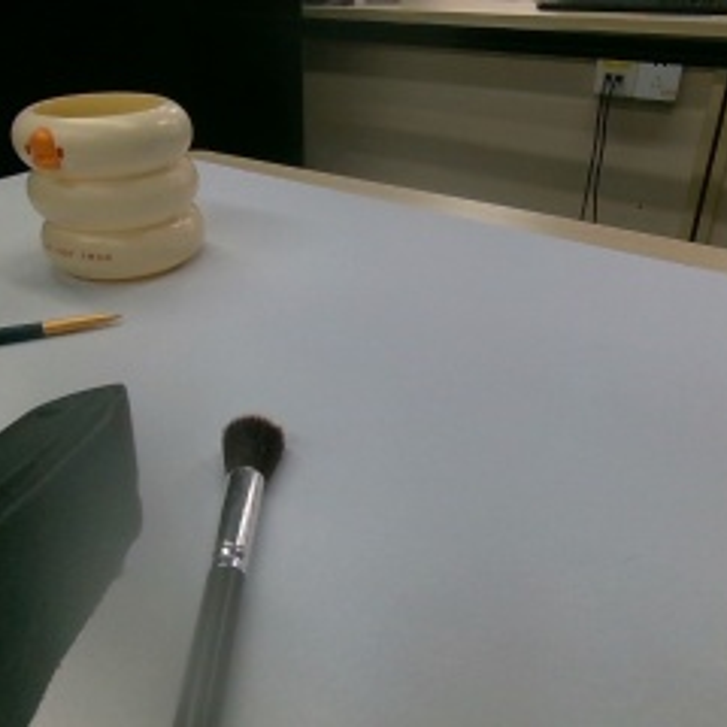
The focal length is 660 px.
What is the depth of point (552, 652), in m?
0.19
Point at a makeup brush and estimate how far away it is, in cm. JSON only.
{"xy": [228, 552], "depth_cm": 21.4}
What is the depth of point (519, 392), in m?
0.31
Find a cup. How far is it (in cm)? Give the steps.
Location: (110, 183)
Endpoints: (29, 196), (194, 175)
Apparent span = √((194 − 29)² + (196 − 175)²) = 166 px
True span ≈ 9.6 cm
Depth = focal length × true span / apparent span = 660 × 9.6 / 166 = 38.2 cm
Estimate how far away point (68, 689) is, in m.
0.18
